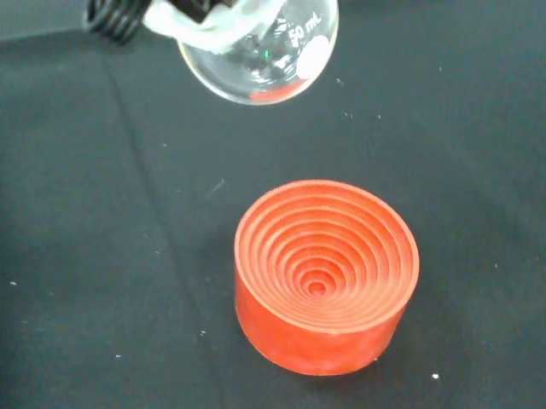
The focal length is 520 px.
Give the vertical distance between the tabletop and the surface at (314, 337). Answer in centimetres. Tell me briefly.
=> Its height is 4.1 centimeters.
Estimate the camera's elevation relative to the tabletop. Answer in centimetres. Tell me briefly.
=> The camera is at 26.4 centimeters.
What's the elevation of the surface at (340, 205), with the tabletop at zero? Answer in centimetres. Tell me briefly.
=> Its height is 4.3 centimeters.
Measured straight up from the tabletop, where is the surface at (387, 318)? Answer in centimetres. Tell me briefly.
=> It's 4.7 centimeters up.
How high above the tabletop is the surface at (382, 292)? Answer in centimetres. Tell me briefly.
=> Its height is 3.8 centimeters.
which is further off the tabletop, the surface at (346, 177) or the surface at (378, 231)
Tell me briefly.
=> The surface at (378, 231) is higher.
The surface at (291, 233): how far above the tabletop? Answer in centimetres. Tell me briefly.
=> Its height is 3.3 centimeters.
